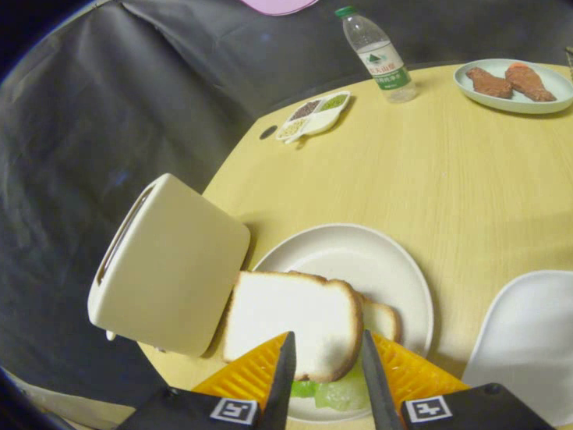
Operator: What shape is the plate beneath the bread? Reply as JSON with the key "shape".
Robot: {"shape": "round"}
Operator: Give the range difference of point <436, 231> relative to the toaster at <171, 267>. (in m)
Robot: -0.059 m
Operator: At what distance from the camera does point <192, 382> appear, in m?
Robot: 0.279 m
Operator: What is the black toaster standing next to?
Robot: The toaster is actually cream-white, not black, and it stands next to the plate with the bread.
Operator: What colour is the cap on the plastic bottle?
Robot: The bottle's cap is green.
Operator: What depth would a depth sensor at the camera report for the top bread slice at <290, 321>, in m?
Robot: 0.183 m
